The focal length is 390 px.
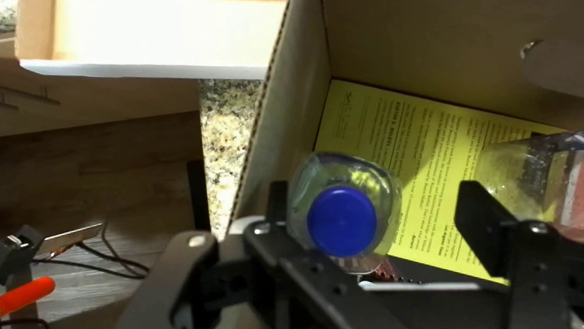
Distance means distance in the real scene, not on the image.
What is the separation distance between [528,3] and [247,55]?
289mm

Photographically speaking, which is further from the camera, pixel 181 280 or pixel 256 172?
pixel 256 172

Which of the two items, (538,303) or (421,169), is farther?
(421,169)

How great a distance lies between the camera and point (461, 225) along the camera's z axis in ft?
0.51

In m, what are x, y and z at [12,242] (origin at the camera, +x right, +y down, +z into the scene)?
(-0.250, 0.069, 0.358)

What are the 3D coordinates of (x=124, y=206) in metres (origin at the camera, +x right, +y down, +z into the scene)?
(-0.556, 0.139, 1.319)

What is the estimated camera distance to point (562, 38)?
16.8cm

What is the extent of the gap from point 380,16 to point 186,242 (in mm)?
146

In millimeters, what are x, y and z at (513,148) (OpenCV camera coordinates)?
(154, -11, 267)

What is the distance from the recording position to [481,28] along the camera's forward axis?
0.583 feet

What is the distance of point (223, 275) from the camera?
0.374 ft

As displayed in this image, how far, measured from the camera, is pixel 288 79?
0.16 m

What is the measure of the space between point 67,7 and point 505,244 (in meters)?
0.47

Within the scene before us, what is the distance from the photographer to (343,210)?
0.17 meters

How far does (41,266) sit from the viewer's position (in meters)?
1.35

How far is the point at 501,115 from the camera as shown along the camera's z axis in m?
0.33

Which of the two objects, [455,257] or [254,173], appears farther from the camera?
[455,257]

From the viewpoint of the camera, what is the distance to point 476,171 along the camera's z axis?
0.32 m

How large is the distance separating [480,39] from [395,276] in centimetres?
23.9

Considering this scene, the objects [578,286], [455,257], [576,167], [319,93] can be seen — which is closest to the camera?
[578,286]

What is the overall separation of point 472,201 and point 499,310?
0.216ft

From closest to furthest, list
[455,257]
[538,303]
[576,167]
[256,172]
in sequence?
[538,303] → [256,172] → [576,167] → [455,257]

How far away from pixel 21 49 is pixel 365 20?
0.35 meters
